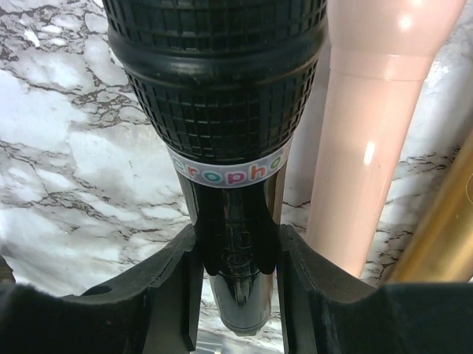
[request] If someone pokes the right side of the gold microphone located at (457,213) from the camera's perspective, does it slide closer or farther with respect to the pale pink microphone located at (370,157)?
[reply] Closer.
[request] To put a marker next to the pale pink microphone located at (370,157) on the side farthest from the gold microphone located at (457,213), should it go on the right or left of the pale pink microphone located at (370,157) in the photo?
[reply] Left.
